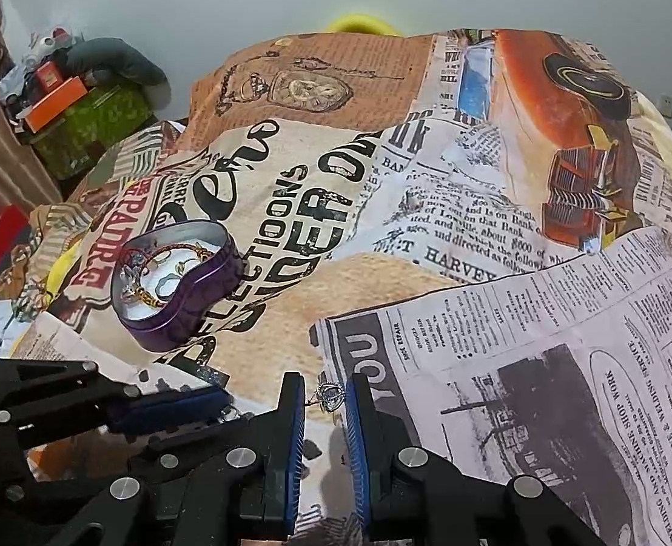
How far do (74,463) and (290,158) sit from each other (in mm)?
322

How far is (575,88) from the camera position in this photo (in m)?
0.417

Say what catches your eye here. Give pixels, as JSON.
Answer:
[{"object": "crown-shaped ring", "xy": [330, 394]}]

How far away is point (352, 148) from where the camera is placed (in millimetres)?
329

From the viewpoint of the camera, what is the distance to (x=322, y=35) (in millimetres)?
638

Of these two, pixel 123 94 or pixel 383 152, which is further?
pixel 123 94

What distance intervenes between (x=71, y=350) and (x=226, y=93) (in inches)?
18.21

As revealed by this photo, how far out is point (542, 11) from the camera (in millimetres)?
890

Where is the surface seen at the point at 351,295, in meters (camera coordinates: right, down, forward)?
(0.009, 0.013, 0.212)

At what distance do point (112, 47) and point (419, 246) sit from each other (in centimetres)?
164.0

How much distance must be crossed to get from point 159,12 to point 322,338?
1.670 m

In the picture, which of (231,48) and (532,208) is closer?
(532,208)

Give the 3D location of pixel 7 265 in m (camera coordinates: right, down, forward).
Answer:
(-1.014, -0.042, 0.831)

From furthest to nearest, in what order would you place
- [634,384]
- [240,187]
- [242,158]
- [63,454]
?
1. [242,158]
2. [240,187]
3. [634,384]
4. [63,454]

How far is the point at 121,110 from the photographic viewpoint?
4.523ft

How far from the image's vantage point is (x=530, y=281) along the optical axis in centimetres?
22.5

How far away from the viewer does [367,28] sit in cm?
111.3

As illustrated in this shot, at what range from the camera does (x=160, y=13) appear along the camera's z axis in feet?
3.857
